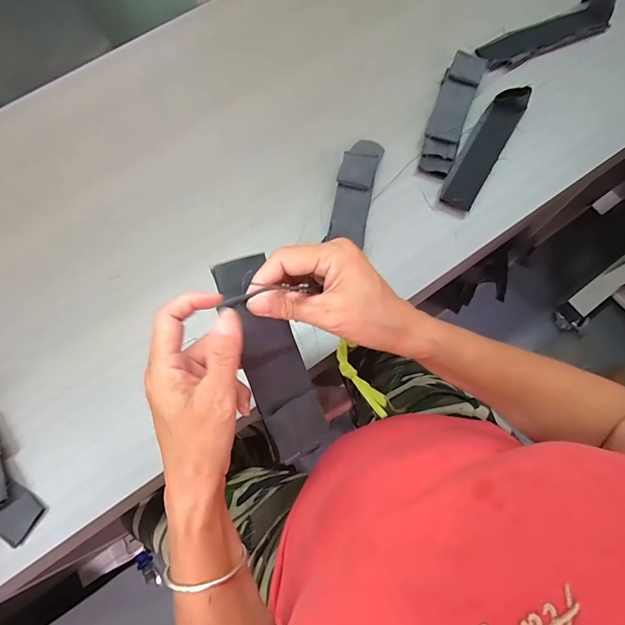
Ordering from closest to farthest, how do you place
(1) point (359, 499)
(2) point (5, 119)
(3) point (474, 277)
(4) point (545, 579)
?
(4) point (545, 579), (1) point (359, 499), (2) point (5, 119), (3) point (474, 277)

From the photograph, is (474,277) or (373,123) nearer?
(373,123)

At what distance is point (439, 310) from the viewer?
961 millimetres

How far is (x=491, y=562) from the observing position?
0.199 m

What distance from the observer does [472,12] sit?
1.905 feet

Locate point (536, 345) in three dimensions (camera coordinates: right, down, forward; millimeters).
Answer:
(724, 107, 1196)

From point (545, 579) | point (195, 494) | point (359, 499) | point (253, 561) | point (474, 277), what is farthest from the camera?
point (474, 277)

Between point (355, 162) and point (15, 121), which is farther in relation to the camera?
point (15, 121)

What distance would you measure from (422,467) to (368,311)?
143mm

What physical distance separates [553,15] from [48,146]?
2.542 ft

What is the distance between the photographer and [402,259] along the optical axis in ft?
1.608

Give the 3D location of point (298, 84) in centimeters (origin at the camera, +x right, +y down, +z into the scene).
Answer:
(-2.1, -35.3, 57.4)

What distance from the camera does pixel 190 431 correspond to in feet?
0.733

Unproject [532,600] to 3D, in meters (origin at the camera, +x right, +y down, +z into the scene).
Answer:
(0.106, 0.139, 0.178)

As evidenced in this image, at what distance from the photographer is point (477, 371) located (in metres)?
0.280

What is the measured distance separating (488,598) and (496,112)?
0.540 m

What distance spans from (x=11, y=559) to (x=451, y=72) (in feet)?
2.618

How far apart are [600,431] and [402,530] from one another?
0.183 metres

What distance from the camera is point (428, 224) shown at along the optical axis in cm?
48.8

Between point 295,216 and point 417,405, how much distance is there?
1.008ft

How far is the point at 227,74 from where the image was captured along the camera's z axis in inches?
22.79

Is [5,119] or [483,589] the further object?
[5,119]

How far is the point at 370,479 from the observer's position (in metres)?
0.312
